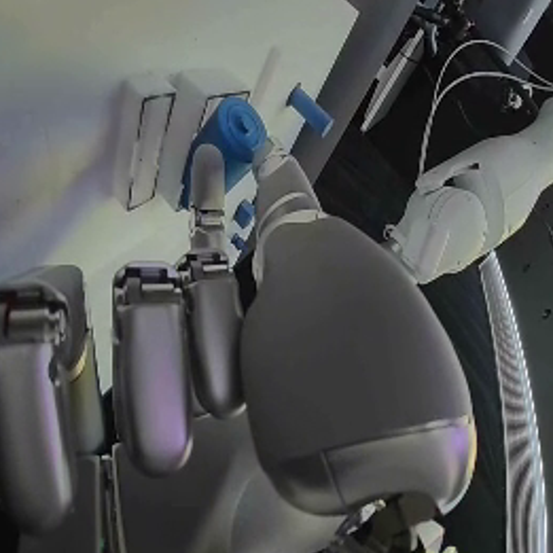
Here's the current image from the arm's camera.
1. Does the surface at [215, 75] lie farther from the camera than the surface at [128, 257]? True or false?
false
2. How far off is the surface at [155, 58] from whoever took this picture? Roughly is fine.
10 cm
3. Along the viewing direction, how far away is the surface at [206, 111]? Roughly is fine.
13 cm
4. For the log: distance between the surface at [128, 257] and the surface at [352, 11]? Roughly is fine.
29 cm
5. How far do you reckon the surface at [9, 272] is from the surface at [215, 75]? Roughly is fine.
13 cm
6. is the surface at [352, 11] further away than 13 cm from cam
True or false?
true
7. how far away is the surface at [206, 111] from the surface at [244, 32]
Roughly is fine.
5 cm
